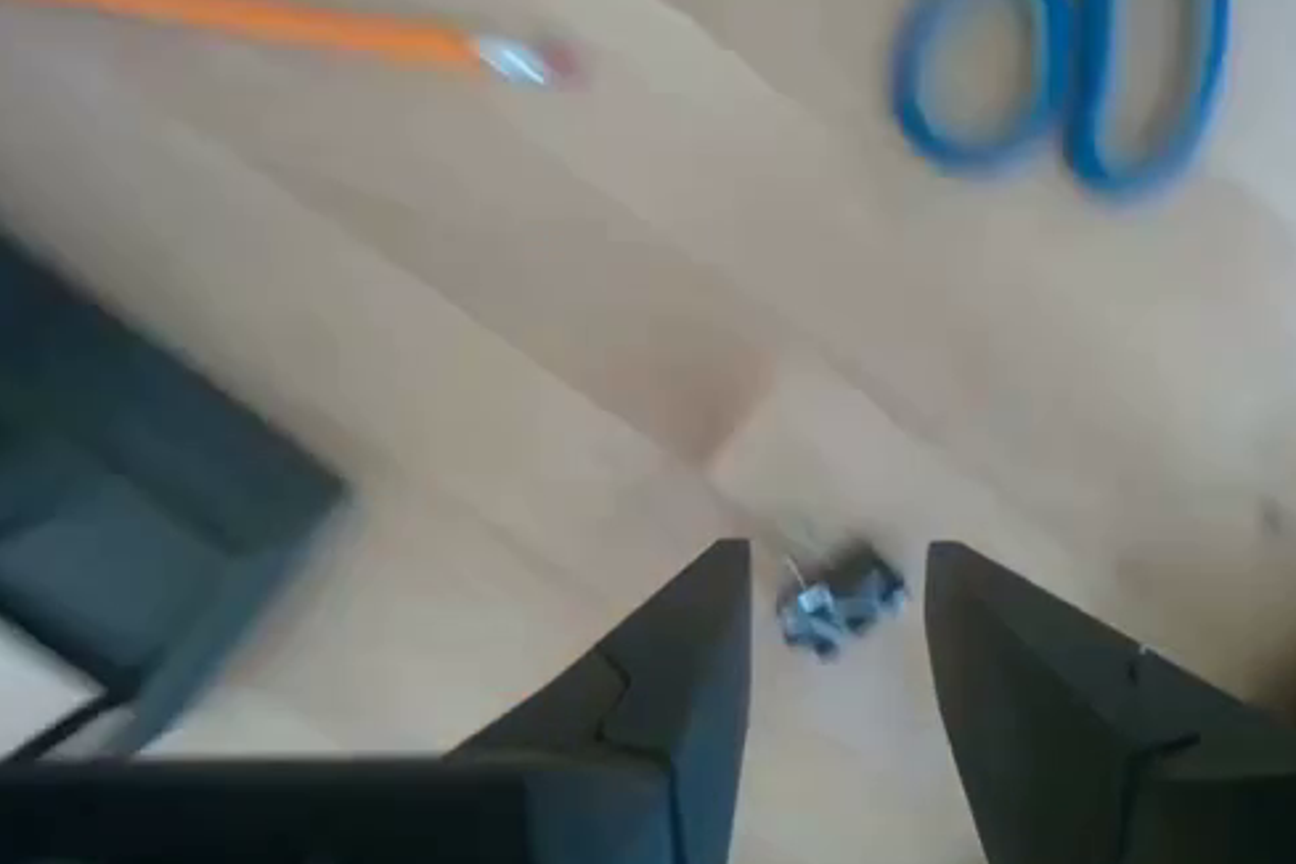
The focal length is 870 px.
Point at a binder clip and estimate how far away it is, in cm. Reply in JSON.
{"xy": [838, 602], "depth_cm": 24.2}
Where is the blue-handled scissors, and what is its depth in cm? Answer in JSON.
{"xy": [1069, 72], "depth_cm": 20.4}
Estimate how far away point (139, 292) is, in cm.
23.5
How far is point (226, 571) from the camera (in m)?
0.255
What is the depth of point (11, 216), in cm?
23.2
